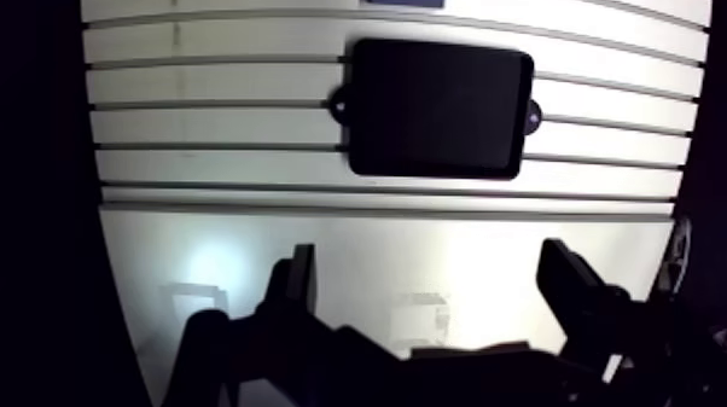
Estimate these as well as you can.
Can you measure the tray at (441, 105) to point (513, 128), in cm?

About 9.1 centimeters apart.

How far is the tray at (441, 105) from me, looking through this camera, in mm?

It's 497 millimeters away.

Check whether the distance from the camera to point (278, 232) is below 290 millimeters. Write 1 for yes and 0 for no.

0

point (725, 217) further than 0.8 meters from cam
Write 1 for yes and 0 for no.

1

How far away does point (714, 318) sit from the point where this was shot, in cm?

197.2 centimeters, roughly.

